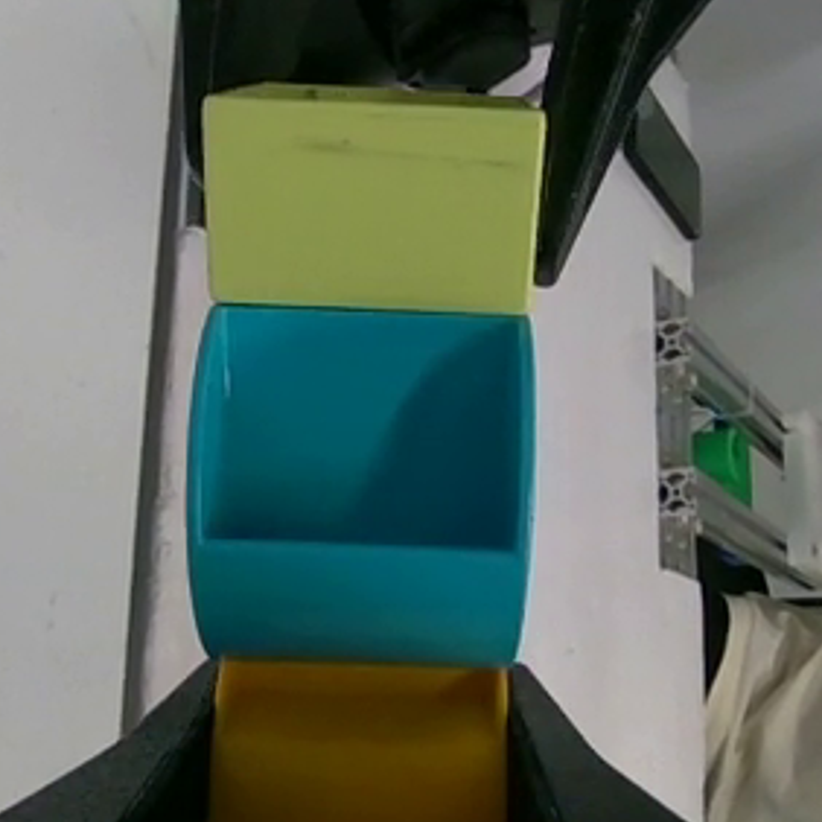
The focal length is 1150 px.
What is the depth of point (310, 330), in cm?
10.8
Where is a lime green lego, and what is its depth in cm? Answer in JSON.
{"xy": [351, 196], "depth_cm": 10.4}
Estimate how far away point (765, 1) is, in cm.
107.3
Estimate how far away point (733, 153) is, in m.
1.323
